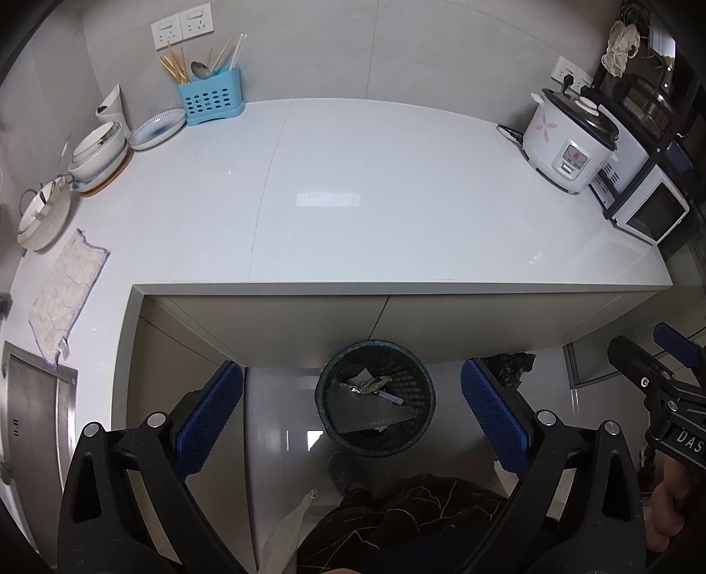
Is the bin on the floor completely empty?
No, there is rubbish in it.
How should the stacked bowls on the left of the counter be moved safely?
Support the stack from underneath and keep it level so nothing slides off.
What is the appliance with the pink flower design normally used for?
Cooking rice
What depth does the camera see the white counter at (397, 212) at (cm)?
41.2 cm
